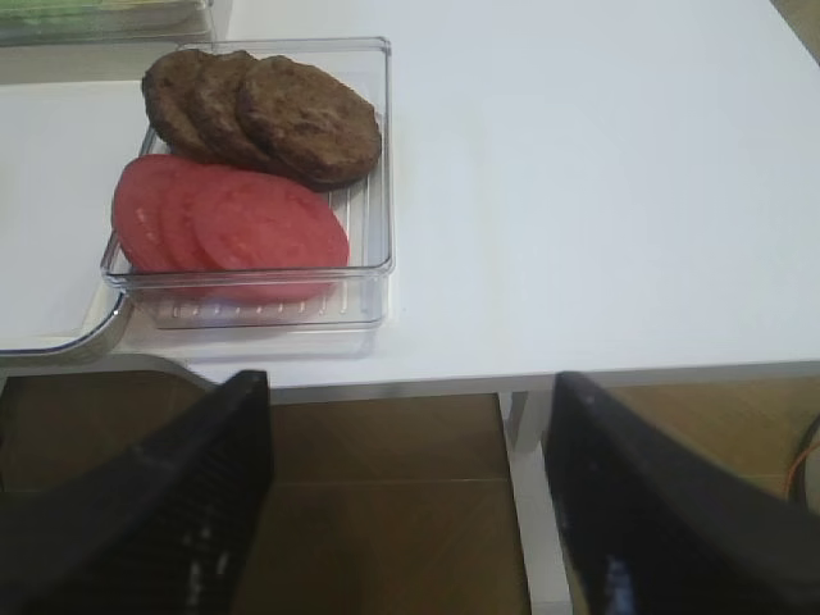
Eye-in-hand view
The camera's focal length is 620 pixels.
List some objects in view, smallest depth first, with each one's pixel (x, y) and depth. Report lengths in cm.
red tomato slice: [177, 232], 30.3 cm
red tomato slice: [141, 191], 31.0 cm
red tomato slice: [250, 221], 32.1 cm
clear plastic bin: [356, 296], 33.6 cm
brown burger patty: [212, 109], 34.1 cm
brown burger patty: [168, 86], 35.0 cm
brown burger patty: [303, 115], 36.6 cm
white cutting board: [64, 147], 40.9 cm

